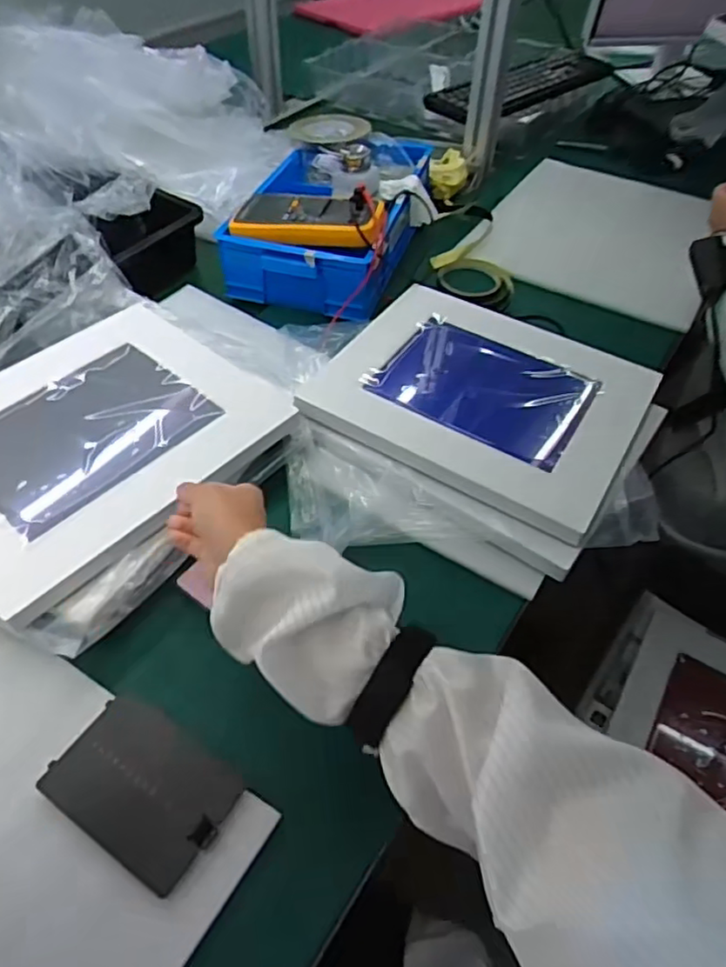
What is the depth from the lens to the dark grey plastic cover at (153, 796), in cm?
44.6
